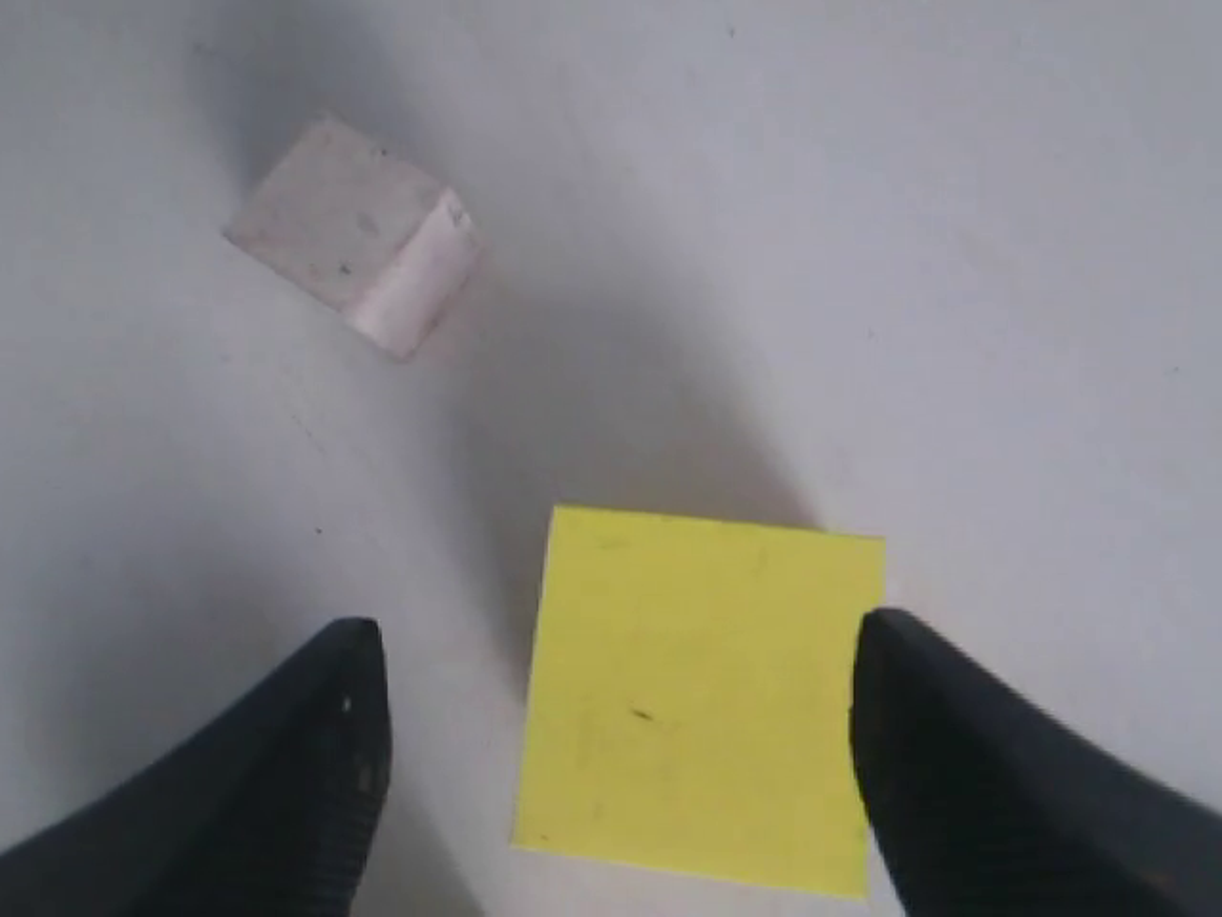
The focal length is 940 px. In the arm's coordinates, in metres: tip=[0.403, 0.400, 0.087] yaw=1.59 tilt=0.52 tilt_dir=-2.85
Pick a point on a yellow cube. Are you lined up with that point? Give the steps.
Yellow cube: at (699, 696)
Spot straight below the gripper: (652, 648)
Gap right in the picture: about 0.009 m
Gap up in the picture: about -0.008 m
Picture right, in the arm's axes = (cos(yaw), sin(yaw)) = (cos(1.59), sin(1.59)) = (-0.019, 1.000)
Picture up, in the arm's axes = (-sin(yaw), cos(yaw)) = (-1.000, -0.019)
Move = gap right * picture right + gap up * picture up = 0.009 * (-0.019, 1.000) + (-0.008) * (-1.000, -0.019) = (0.008, 0.009) m
Target = tip + move = (0.403, 0.400) + (0.008, 0.009) = (0.411, 0.409) m
Distance to move = sqrt(0.008^2 + 0.009^2) = 0.012 m
Lined up (within 0.02 m)? 0.012 < 0.02, so yes
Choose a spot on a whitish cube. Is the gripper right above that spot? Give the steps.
Whitish cube: at (354, 232)
Spot straight below the gripper: (652, 648)
Gap right in the picture: about -0.075 m
Gap up in the picture: about 0.090 m
Picture right, in the arm's axes = (cos(yaw), sin(yaw)) = (cos(1.59), sin(1.59)) = (-0.019, 1.000)
Picture up, in the arm's axes = (-sin(yaw), cos(yaw)) = (-1.000, -0.019)
Move = gap right * picture right + gap up * picture up = -0.075 * (-0.019, 1.000) + 0.090 * (-1.000, -0.019) = (-0.089, -0.077) m
Target = tip + move = (0.403, 0.400) + (-0.089, -0.077) = (0.314, 0.323) m
Distance to move = sqrt((-0.089)^2 + (-0.077)^2) = 0.118 m
Lined up (within 0.02 m)? 0.118 >= 0.02, so no
